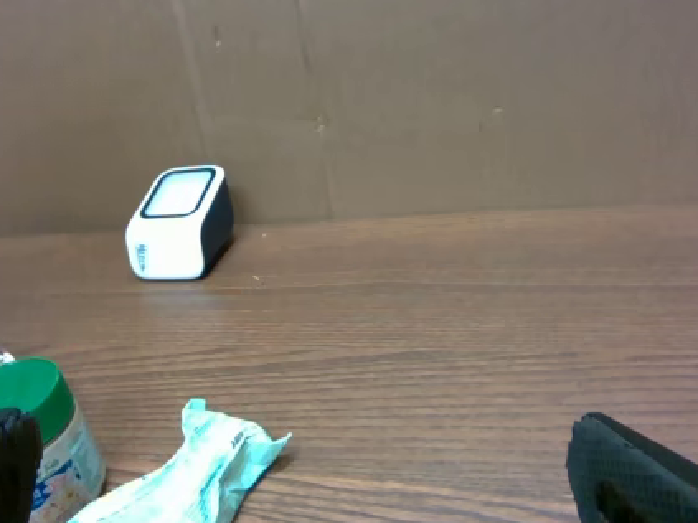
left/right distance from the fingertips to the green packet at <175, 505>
0.073 m to the left
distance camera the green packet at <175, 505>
Approximately 0.276 m
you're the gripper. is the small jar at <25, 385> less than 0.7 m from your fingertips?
Yes
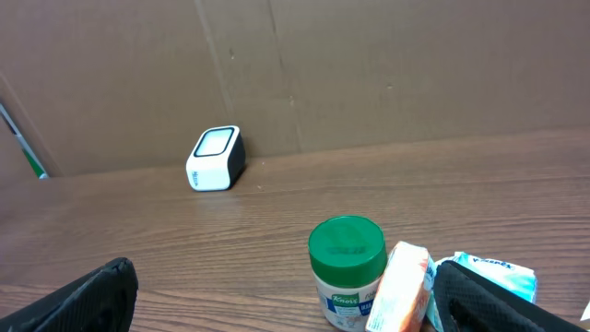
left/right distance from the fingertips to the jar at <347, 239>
0.046 m to the right
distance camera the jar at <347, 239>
Approximately 0.255 m
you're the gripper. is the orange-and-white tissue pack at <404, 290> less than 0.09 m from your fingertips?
No
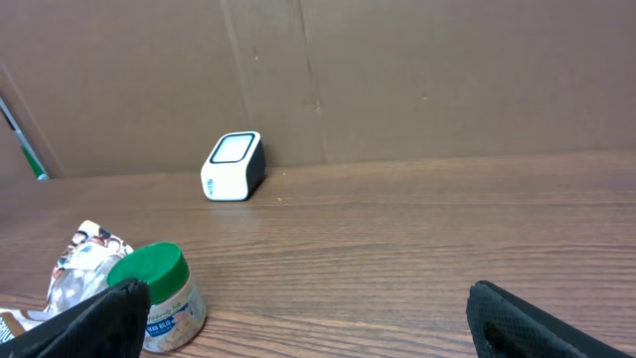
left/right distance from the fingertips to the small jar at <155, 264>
0.148 m to the left
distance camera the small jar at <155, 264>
Approximately 0.295 m
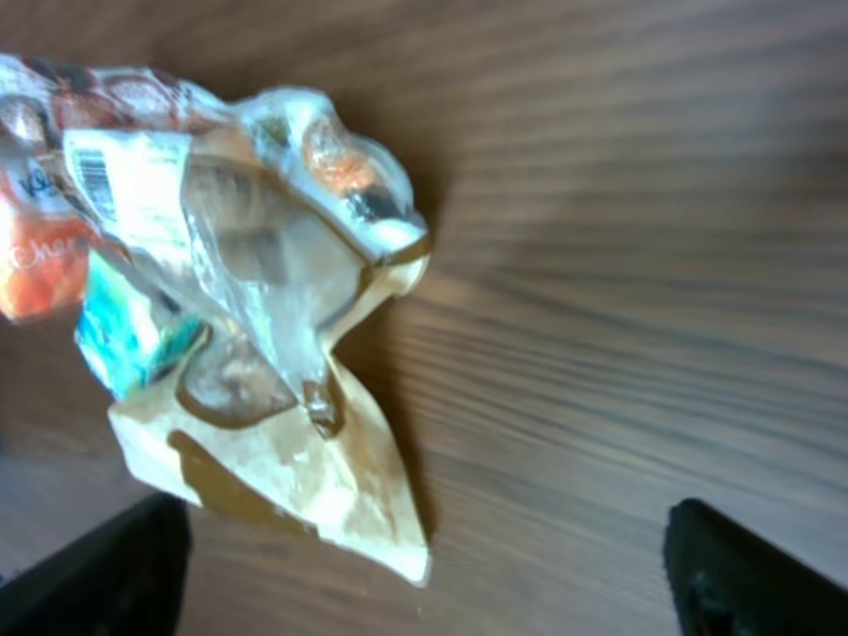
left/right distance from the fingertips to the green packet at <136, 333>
0.131 m to the left
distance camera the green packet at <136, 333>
Approximately 0.245 m
